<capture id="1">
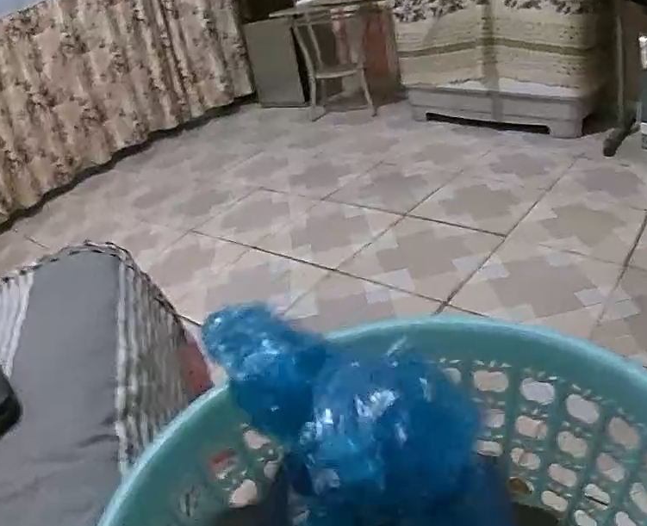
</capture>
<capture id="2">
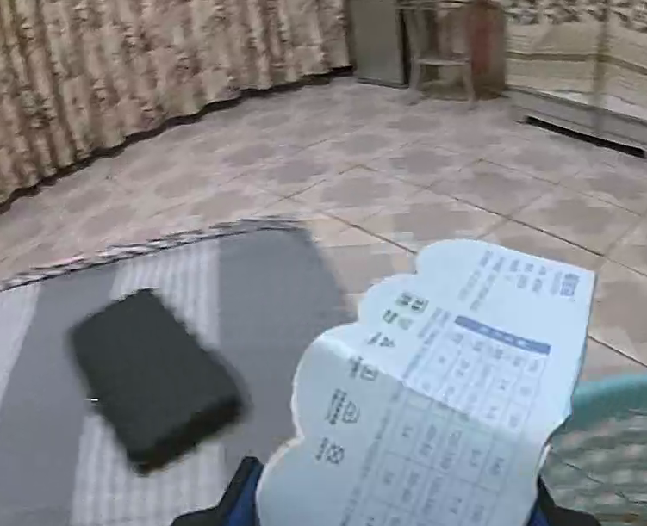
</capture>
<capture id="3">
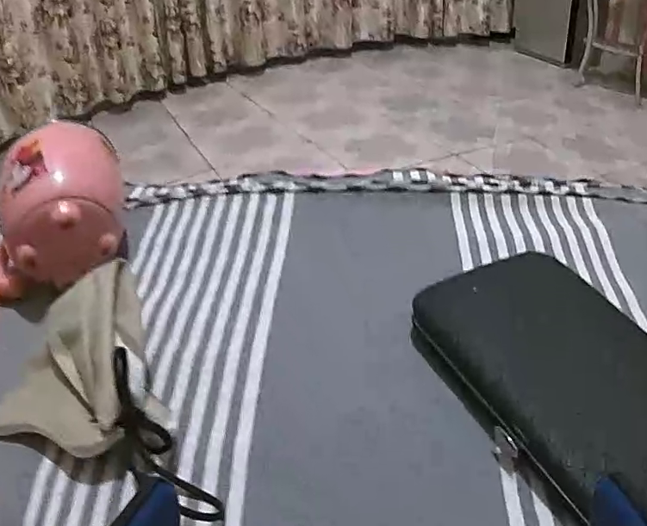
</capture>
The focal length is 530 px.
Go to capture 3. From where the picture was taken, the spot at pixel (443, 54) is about 2.43 m away.
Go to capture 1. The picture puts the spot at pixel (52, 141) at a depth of 2.34 m.
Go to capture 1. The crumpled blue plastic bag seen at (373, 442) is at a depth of 0.10 m.
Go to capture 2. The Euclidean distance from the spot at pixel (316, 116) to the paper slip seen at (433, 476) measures 2.41 m.
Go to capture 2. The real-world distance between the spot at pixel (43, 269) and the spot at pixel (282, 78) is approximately 2.55 m.
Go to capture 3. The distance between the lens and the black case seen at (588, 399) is 0.17 m.
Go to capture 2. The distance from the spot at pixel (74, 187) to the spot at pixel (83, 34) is 0.71 m.
